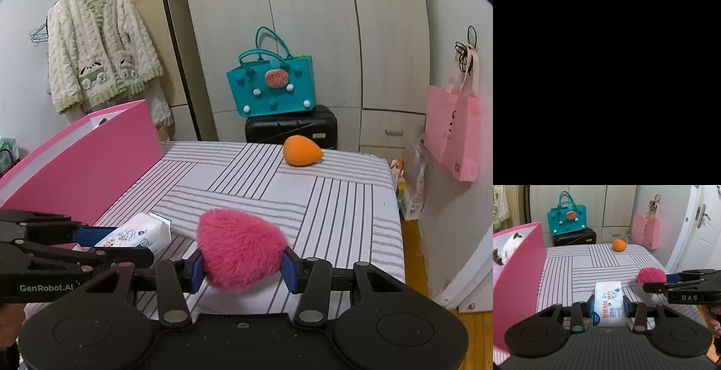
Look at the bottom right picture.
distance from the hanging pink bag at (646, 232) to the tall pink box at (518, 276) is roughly 95 centimetres
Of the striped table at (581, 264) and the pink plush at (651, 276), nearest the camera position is the pink plush.
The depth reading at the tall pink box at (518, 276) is 11 centimetres.
